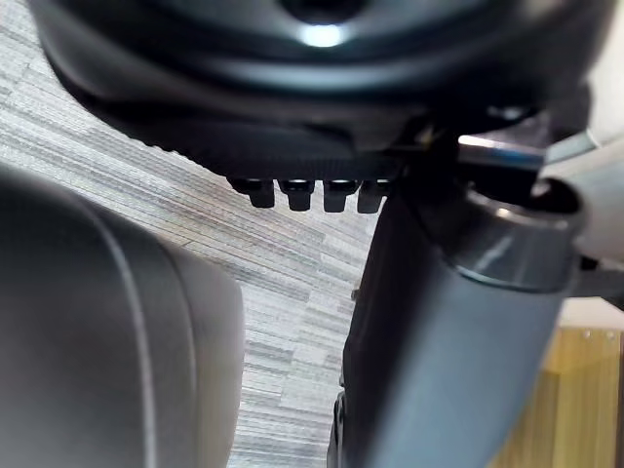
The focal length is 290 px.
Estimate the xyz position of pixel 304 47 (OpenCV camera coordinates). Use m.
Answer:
(-0.003, -0.030, 0.043)

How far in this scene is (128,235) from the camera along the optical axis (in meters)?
0.099

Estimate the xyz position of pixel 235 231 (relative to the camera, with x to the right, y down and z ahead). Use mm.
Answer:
(-166, -33, 548)

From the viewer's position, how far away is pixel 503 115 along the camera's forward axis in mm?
48

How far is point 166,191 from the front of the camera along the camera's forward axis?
1.647 feet

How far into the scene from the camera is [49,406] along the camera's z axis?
0.188 ft

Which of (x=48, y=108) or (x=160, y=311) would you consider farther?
(x=48, y=108)

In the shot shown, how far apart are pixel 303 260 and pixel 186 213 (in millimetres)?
238

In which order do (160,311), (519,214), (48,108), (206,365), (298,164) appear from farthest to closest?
1. (48,108)
2. (206,365)
3. (160,311)
4. (298,164)
5. (519,214)

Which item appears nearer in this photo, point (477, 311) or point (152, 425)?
point (477, 311)

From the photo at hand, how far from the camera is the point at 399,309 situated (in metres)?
0.053

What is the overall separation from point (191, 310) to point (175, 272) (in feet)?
0.054

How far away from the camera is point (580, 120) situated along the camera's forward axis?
4.7 centimetres

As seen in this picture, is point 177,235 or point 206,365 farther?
point 177,235

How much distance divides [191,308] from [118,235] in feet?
0.125

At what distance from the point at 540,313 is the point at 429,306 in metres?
0.016

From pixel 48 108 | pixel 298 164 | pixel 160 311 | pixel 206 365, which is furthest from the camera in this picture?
pixel 48 108

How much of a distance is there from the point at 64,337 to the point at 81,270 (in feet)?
0.058

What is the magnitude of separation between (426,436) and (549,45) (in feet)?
0.216

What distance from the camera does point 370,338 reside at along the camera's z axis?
6.0 cm

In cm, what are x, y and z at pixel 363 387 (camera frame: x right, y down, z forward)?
(0.9, 3.0, 6.3)

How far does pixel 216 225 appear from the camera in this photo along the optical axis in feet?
1.754

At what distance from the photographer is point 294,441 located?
0.559 meters
